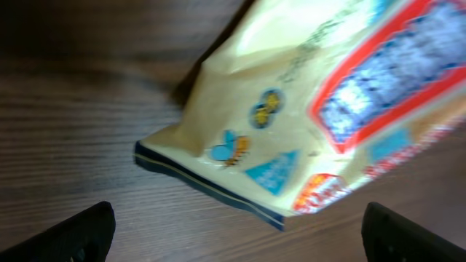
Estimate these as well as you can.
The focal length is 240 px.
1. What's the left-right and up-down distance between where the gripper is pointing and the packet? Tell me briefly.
Move 4.8 cm to the right and 3.7 cm up to align with the packet.
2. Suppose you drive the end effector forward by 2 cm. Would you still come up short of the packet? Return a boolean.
true
